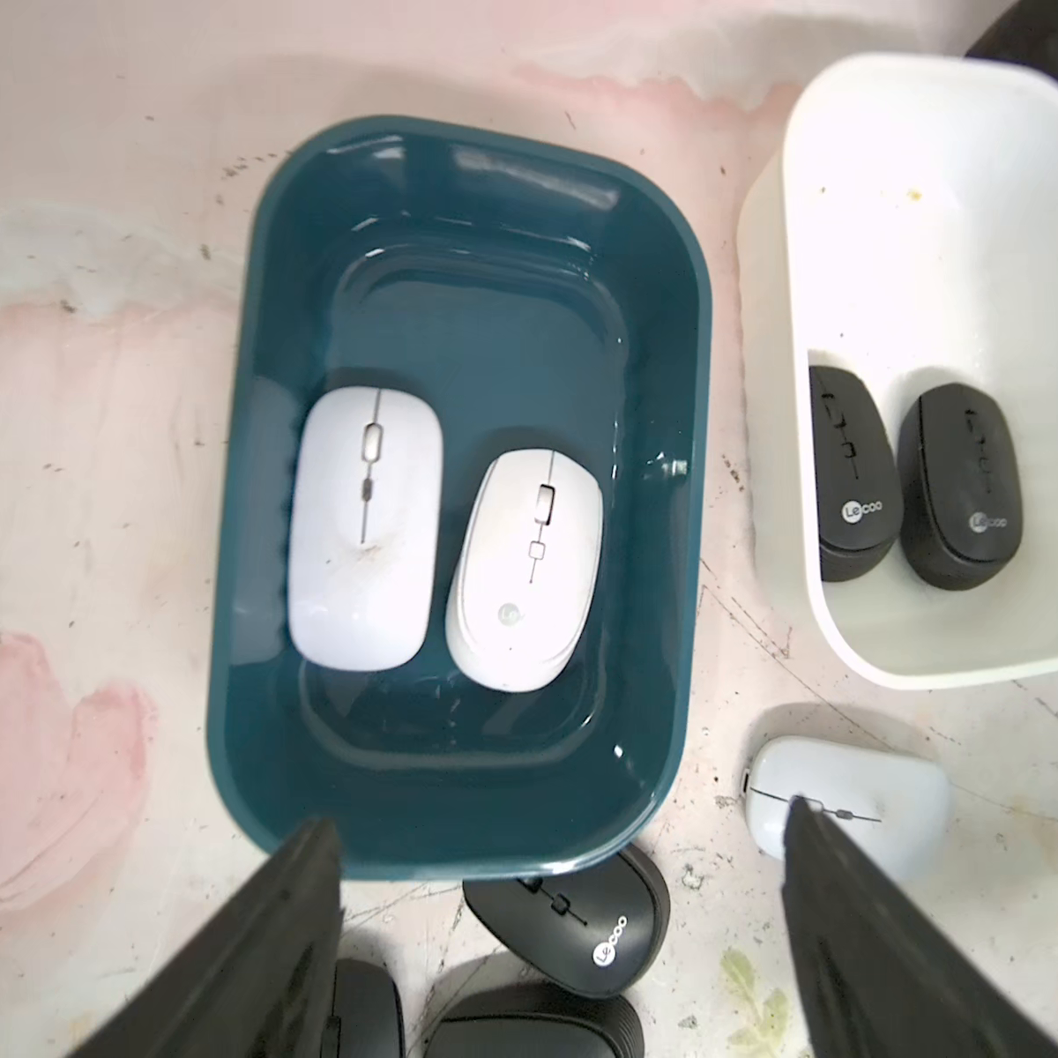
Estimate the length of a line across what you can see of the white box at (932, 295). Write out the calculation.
Physical size ≈ 24.9 cm
Endpoints: (918, 55), (955, 688)
Size in the image = √((955 - 918)² + (688 - 55)²) = 634 px
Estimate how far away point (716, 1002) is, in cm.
29.1
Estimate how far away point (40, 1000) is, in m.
0.236
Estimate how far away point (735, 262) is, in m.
0.302
